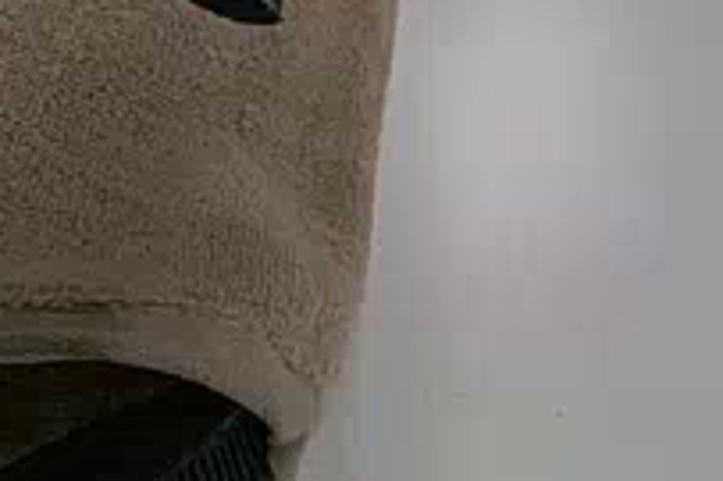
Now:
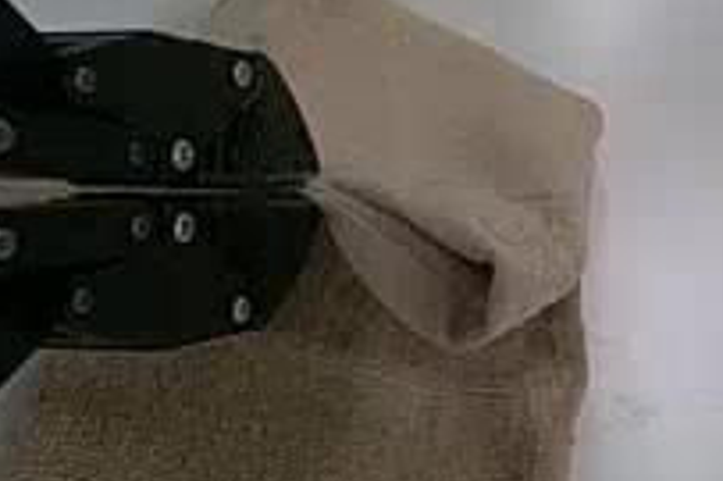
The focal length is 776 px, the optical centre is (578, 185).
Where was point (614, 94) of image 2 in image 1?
out of view
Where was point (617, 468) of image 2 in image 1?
out of view
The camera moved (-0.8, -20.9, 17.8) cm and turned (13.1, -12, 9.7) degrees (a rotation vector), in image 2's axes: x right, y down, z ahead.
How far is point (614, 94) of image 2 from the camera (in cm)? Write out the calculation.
Match in image 1: out of view, so can't triangulate
Depth by eye: about 44.7 cm
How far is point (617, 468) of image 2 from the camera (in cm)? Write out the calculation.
Match in image 1: out of view, so can't triangulate
Depth by eye: about 28.3 cm
